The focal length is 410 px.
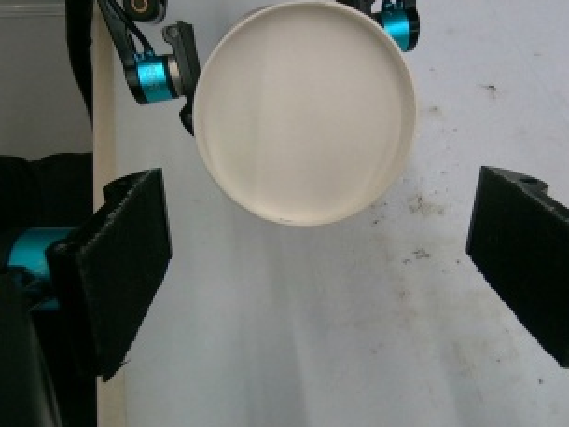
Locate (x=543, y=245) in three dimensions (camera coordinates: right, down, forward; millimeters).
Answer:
(48, 6, 75)

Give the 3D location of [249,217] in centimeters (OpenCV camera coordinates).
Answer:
(-2.0, 0.2, 23.1)

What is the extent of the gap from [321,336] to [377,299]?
3.6 centimetres

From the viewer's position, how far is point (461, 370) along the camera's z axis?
0.199 metres

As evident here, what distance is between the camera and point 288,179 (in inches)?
4.56

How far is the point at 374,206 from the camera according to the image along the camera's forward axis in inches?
9.42

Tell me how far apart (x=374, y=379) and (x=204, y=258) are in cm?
10.6

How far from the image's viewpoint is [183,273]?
215 mm

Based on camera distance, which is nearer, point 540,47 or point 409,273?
point 409,273

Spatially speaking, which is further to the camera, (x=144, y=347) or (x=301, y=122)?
(x=144, y=347)

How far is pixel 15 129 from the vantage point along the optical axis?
0.967 m

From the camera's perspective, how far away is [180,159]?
0.247m

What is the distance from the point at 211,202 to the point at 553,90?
0.256 metres

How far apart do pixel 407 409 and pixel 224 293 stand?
10.5cm

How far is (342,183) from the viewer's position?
0.378ft

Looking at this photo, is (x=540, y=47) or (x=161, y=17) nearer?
(x=161, y=17)

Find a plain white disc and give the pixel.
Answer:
(303,112)

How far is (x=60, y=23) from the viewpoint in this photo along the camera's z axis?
1136 mm
